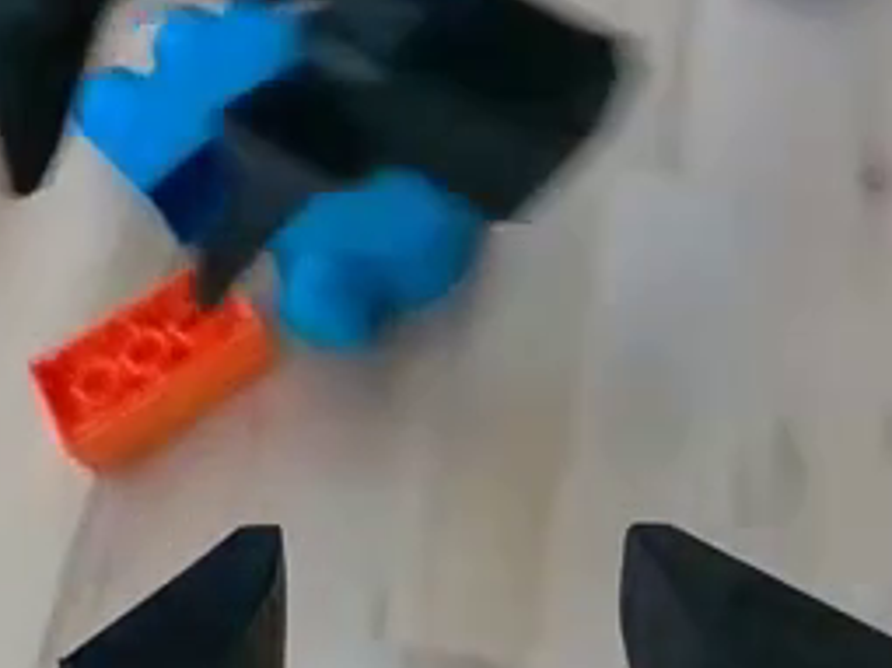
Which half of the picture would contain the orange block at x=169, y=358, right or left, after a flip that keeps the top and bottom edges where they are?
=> Right.
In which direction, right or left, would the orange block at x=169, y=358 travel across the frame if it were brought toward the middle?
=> Right.
